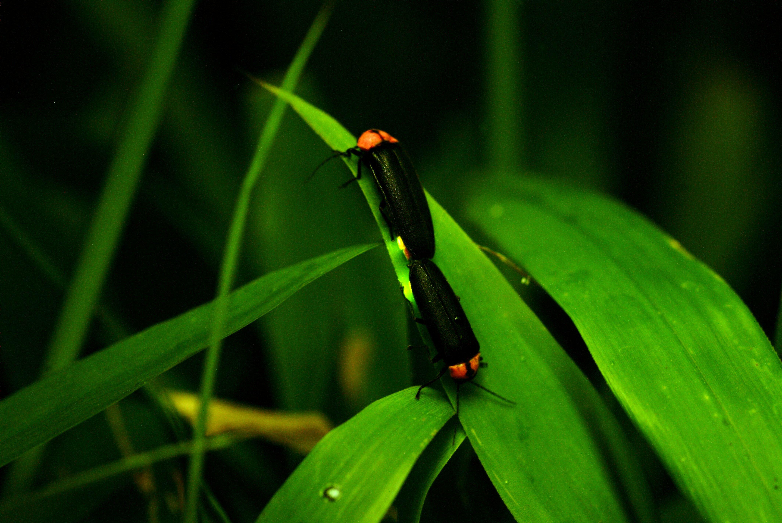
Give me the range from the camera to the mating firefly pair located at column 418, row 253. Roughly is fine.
~3 centimetres
